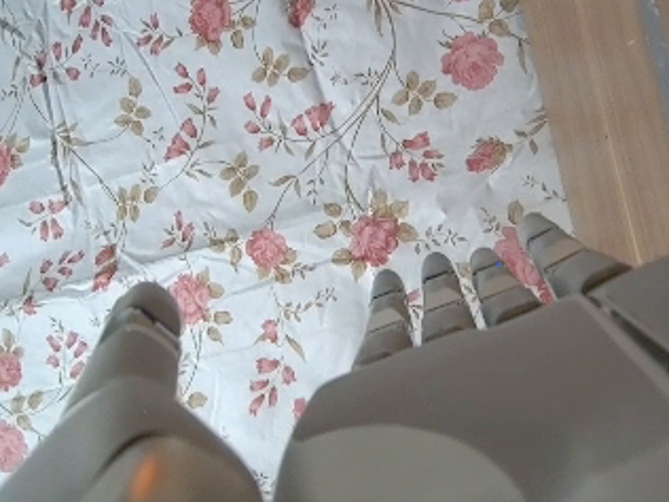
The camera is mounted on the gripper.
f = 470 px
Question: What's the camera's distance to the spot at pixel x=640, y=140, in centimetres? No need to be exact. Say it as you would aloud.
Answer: twenty-six centimetres

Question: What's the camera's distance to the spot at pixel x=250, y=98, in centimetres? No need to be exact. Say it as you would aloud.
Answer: fifty-eight centimetres

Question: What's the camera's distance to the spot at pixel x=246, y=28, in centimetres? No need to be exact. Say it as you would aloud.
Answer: fifty-eight centimetres

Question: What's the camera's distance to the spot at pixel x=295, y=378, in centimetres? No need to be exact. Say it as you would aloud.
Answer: fifty-six centimetres

